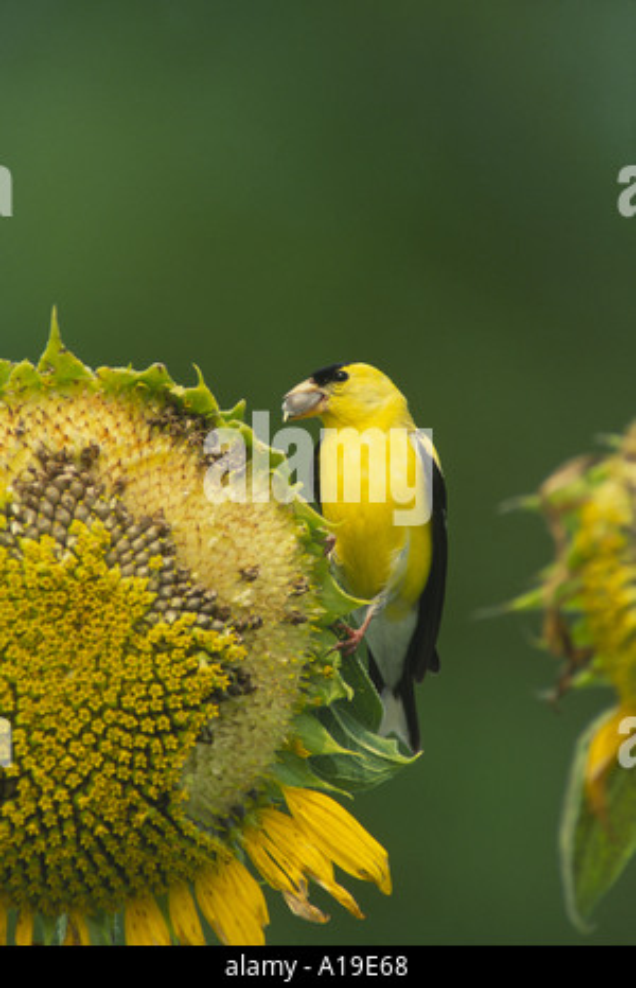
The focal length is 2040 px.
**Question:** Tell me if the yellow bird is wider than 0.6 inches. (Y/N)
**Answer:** Y

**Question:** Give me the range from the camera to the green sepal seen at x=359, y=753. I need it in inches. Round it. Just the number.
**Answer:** 20

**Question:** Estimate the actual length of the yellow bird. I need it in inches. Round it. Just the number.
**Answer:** 5

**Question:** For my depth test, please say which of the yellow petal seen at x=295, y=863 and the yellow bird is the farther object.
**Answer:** yellow bird

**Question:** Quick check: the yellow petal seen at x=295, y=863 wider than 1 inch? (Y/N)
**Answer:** N

